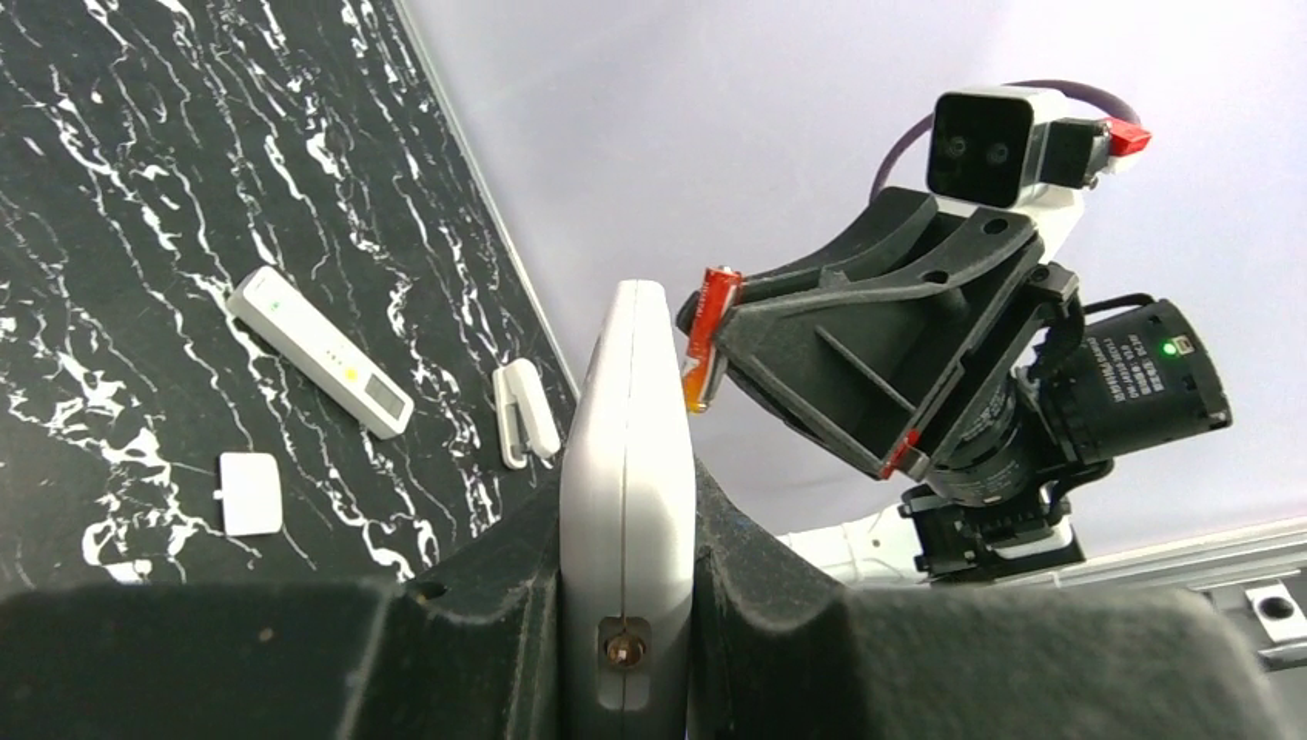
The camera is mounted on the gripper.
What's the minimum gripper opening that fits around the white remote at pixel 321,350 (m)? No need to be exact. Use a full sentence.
A grasp on the white remote at pixel 321,350 requires a jaw opening of about 0.04 m.
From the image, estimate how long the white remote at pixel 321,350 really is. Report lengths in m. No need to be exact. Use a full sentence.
Tip to tip, the white remote at pixel 321,350 measures about 0.15 m.
